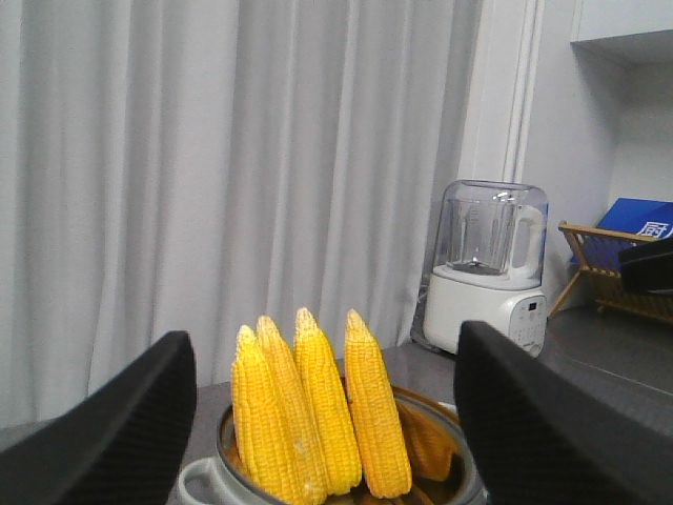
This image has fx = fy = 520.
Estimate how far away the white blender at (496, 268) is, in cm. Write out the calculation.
True size: about 21.9 cm
Edge pixels: (433, 264), (541, 272)
Size in the image = sqrt((541 - 433)^2 + (272 - 264)^2) = 108 px
Distance from the camera = focal length * true size / size in the image = 520 * 21.9 / 108 = 105.4 cm
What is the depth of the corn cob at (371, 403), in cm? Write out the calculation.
True size: about 4.5 cm
Edge pixels: (351, 408), (394, 398)
Size in the image = sqrt((394 - 351)^2 + (408 - 398)^2) = 44 px
Distance from the camera = focal length * true size / size in the image = 520 * 4.5 / 44 = 53.2 cm
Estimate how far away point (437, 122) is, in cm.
105.6
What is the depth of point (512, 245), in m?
1.063
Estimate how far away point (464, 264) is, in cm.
108.4
